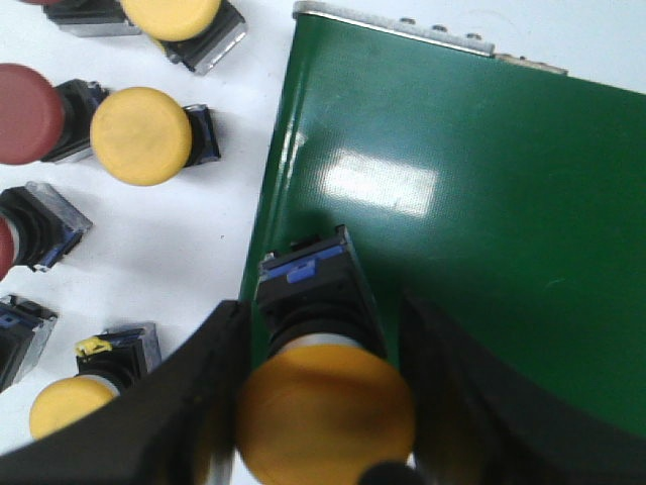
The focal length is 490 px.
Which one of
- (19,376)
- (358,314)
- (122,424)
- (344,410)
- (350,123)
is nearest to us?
(122,424)

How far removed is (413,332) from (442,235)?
0.094 meters

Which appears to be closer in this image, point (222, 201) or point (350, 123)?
point (350, 123)

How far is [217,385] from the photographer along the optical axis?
0.091 m

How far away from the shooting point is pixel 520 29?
0.265m

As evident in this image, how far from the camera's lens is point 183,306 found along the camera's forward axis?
27.8cm

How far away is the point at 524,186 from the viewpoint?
20.6 centimetres

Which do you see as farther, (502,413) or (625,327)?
(625,327)

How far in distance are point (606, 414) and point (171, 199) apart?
0.234 metres

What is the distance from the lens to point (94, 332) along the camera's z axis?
0.911ft

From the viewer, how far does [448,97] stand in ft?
0.655

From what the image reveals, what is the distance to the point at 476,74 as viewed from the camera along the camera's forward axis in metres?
0.199

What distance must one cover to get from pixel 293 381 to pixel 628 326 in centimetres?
18.0

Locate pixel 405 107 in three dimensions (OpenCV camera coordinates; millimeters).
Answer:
(33, -45, 200)

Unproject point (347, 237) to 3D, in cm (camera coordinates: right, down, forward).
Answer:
(0.7, 0.6, 15.4)

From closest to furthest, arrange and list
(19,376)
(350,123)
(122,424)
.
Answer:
(122,424)
(350,123)
(19,376)

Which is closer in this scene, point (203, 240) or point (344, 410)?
point (344, 410)

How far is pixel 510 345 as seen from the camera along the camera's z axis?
214 mm

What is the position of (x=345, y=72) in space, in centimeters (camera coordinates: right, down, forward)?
(0.9, -5.9, 19.7)

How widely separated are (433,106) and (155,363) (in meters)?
0.195

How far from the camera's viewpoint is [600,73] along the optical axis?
0.270 metres

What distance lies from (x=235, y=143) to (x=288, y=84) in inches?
2.94

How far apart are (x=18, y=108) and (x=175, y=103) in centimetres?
5.8
